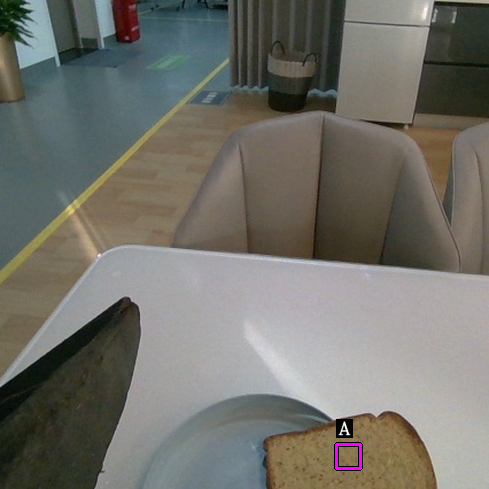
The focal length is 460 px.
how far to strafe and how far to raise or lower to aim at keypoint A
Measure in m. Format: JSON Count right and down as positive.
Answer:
{"right_m": 0.047, "down_m": 0.304}
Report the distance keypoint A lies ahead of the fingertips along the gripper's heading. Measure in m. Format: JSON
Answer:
{"answer_m": 0.162}
